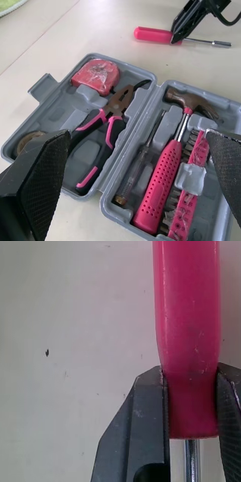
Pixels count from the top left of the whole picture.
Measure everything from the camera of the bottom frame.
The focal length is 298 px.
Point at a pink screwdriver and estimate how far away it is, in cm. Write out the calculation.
Position in the image: (182, 283)
Endpoints: (159, 351), (219, 349)
Apparent span = sqrt((219 - 159)^2 + (351 - 349)^2) = 60 px
Real span ≈ 1.8 cm
Depth = focal length * real span / apparent span = 298 * 1.8 / 60 = 8.9 cm
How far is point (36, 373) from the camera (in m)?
0.12
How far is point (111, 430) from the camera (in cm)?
6.8
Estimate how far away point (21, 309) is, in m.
0.12
